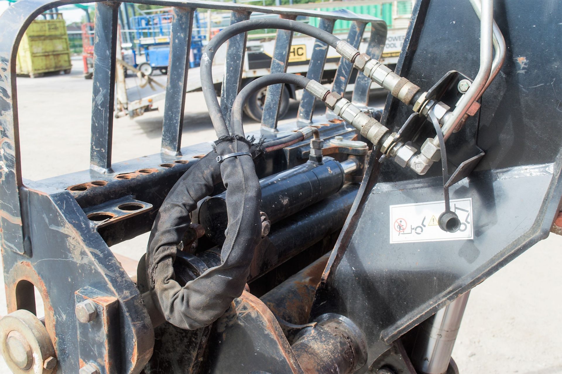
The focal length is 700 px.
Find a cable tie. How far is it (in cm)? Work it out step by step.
Pixel: (232, 155)
Edges: (216, 159), (249, 152)
Apparent span = sqrt((249 - 216)^2 + (159 - 152)^2) = 34 px
Physical span ≈ 5.8 cm
Depth = focal length * physical span / apparent span = 700 * 5.8 / 34 = 119.4 cm
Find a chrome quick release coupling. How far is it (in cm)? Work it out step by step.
Pixel: (350, 113)
Edges: (308, 83), (385, 139)
Apparent span = sqrt((385 - 308)^2 + (139 - 83)^2) = 95 px
Physical span ≈ 17.5 cm
Depth = focal length * physical span / apparent span = 700 * 17.5 / 95 = 128.9 cm
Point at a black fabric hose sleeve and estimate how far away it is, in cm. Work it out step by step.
Pixel: (234, 248)
Edges: (180, 327), (238, 136)
Apparent span = sqrt((238 - 180)^2 + (327 - 136)^2) = 200 px
Physical span ≈ 33.2 cm
Depth = focal length * physical span / apparent span = 700 * 33.2 / 200 = 116.2 cm
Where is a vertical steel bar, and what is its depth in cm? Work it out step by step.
Pixel: (177, 80)
Edges: (170, 153), (183, 8)
Apparent span = sqrt((183 - 170)^2 + (153 - 8)^2) = 146 px
Physical span ≈ 33.9 cm
Depth = focal length * physical span / apparent span = 700 * 33.9 / 146 = 162.5 cm
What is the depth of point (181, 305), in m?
1.159
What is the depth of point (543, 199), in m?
1.127
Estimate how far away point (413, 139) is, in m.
1.269
